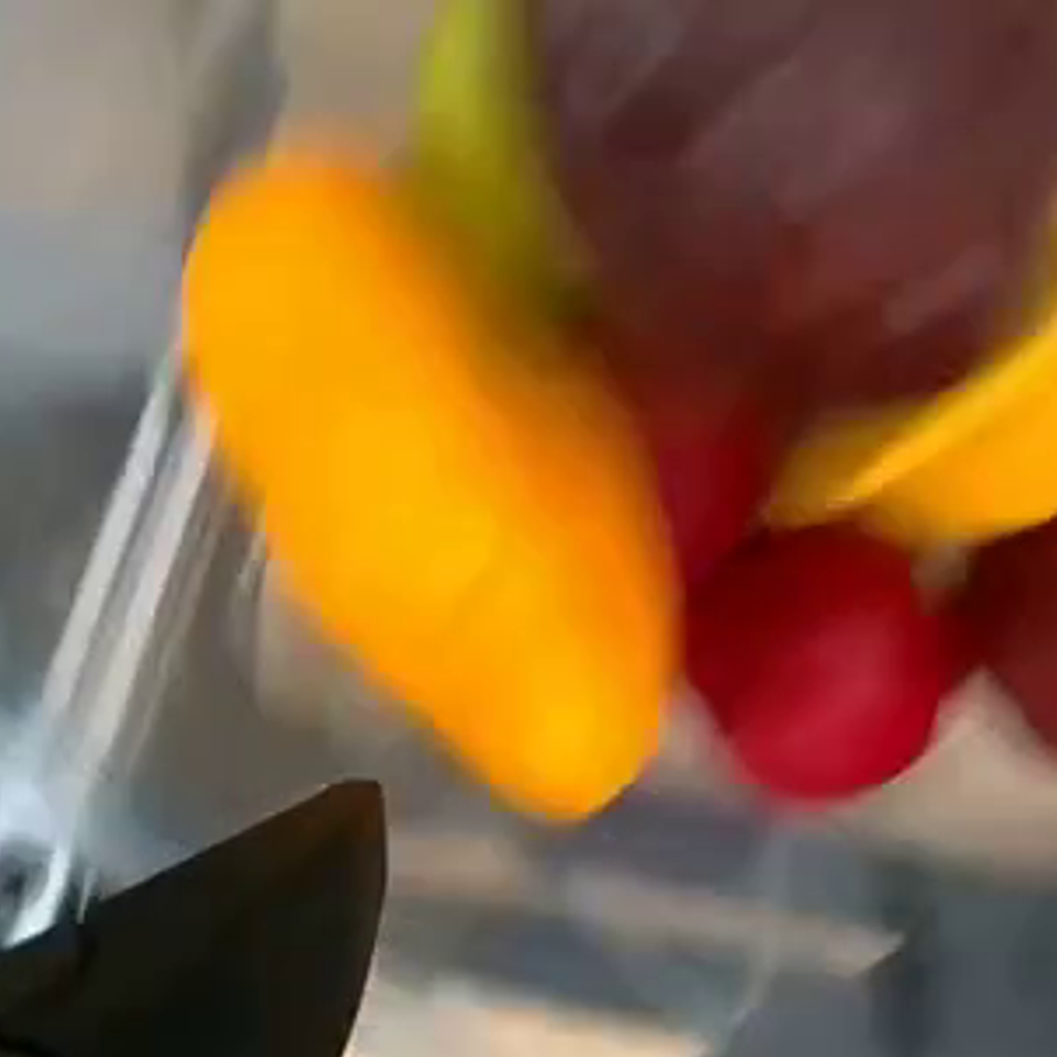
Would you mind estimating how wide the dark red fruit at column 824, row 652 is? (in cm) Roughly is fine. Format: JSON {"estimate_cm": 5}
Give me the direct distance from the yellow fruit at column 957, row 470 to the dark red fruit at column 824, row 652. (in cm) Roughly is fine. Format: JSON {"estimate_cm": 5}
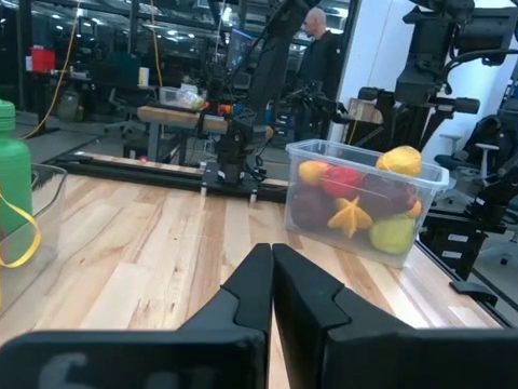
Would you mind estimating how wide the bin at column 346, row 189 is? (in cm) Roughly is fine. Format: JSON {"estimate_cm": 22}
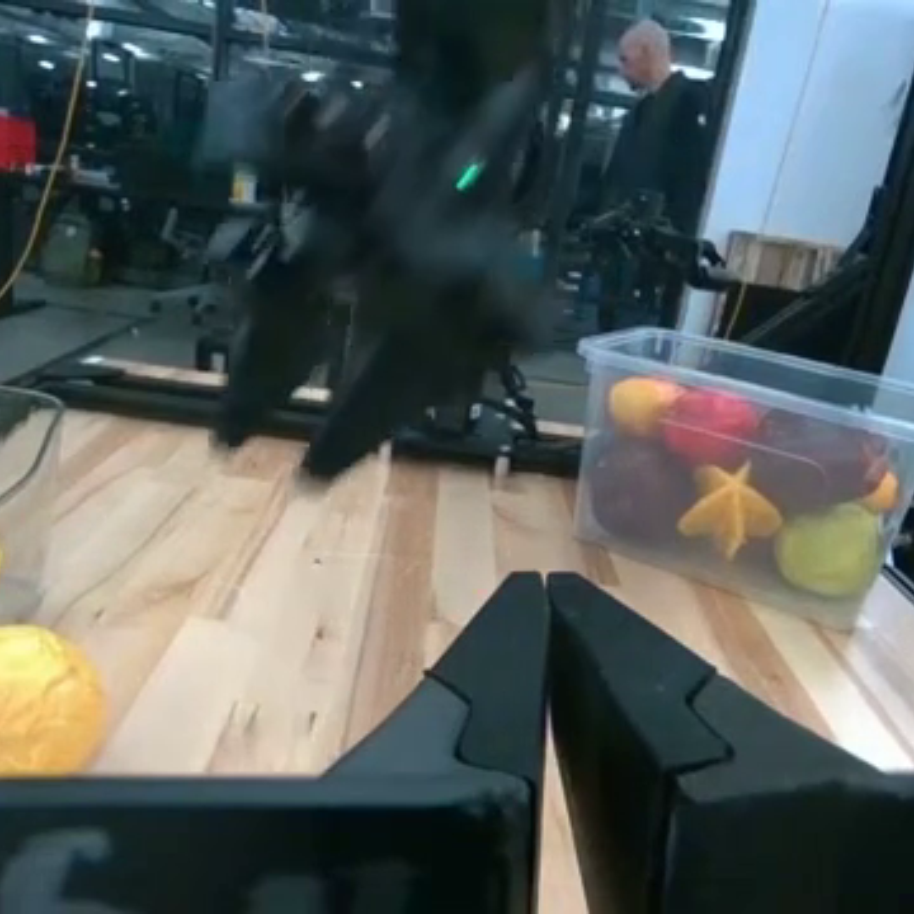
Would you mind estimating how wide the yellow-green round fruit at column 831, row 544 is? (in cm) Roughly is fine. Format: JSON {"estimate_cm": 7}
